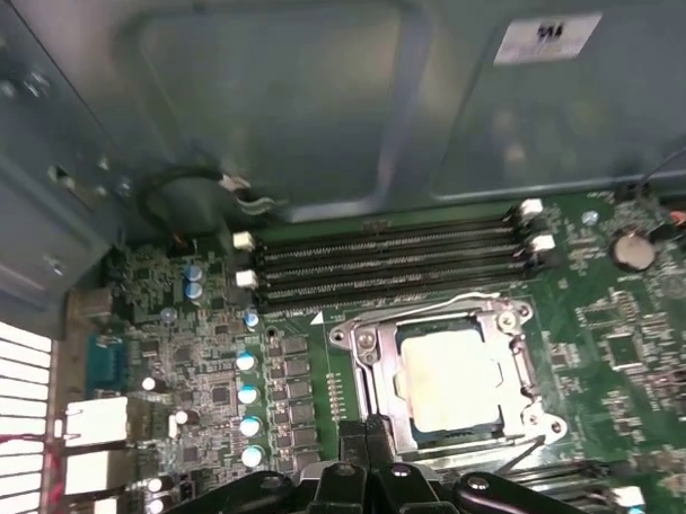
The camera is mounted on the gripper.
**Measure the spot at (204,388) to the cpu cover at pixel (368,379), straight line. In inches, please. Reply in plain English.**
A straight line from the spot at (204,388) to the cpu cover at pixel (368,379) would be 3.0 in long.

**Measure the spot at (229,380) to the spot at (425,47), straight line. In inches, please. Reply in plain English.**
A straight line from the spot at (229,380) to the spot at (425,47) would be 6.4 in long.

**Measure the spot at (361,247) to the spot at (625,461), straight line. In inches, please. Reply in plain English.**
A straight line from the spot at (361,247) to the spot at (625,461) would be 5.9 in long.

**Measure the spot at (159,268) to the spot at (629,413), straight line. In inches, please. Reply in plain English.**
A straight line from the spot at (159,268) to the spot at (629,413) would be 9.4 in long.

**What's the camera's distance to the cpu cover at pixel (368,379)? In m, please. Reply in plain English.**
The cpu cover at pixel (368,379) appears at a camera distance of 0.207 m.

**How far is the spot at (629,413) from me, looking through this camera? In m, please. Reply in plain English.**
The spot at (629,413) sits 0.210 m from the camera.

